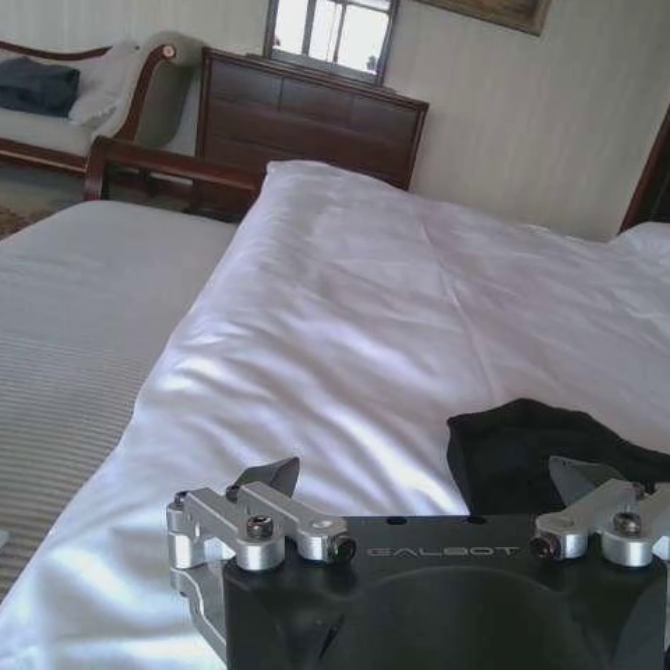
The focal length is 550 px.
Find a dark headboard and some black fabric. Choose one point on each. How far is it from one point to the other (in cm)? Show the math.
Dark headboard: at (268, 110), depth ≈ 282.6 cm
Black fabric: at (23, 84), depth ≈ 259.0 cm
Gap across the image ≈ 111.3 cm
Depth gap = 282.6 - 259.0 = 23.6 cm
Straight-line distance = sqrt(gap across the image^2 + depth gap^2) = sqrt(111.3^2 + 23.6^2) = 113.8 cm
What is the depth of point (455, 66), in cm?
326.0
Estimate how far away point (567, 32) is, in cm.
324.0
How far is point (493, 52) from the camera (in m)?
3.246
